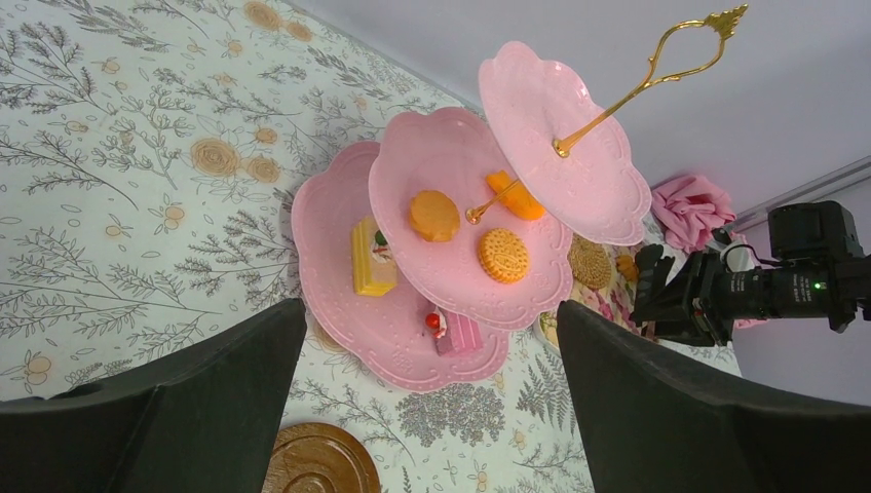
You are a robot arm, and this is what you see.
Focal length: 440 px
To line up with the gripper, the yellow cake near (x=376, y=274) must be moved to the right in this image.
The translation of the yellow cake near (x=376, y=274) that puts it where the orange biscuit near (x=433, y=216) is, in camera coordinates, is 5 centimetres to the right, 5 centimetres up and 5 centimetres back.
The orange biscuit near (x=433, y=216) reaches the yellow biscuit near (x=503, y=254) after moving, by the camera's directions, 6 centimetres to the right, 3 centimetres down and 3 centimetres forward.
